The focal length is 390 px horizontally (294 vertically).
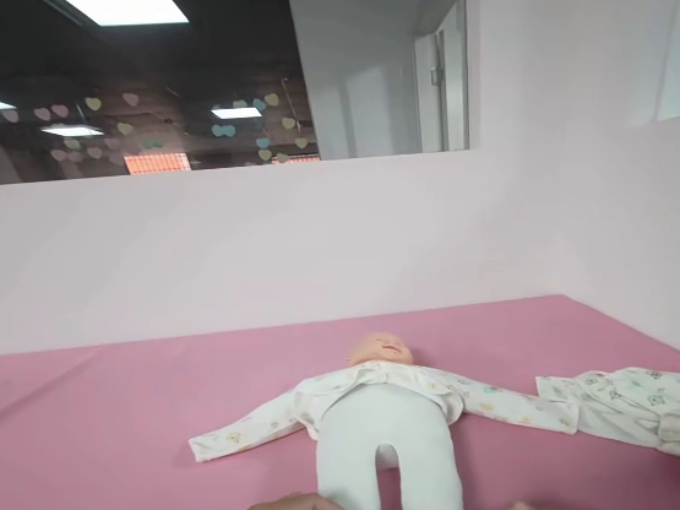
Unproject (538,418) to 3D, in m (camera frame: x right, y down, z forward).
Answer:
(0.260, 0.282, 0.445)

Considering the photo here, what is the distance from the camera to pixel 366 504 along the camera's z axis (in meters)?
0.31

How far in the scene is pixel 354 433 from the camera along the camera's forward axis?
0.41m

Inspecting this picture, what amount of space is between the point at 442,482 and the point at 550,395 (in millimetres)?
288

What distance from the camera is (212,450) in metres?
0.49

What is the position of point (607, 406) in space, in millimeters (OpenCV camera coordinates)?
(362, 269, 455)

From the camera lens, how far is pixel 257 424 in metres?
0.50

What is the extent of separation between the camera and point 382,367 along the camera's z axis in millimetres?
475

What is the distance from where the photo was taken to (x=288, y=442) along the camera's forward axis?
48.9 cm

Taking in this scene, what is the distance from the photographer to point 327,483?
338mm

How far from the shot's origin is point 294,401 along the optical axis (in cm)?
50.6

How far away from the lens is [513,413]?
0.46 meters

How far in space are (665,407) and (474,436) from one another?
25.2 cm

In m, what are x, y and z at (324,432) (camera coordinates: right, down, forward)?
(-0.019, 0.277, 0.423)

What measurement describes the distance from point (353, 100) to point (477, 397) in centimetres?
209.2
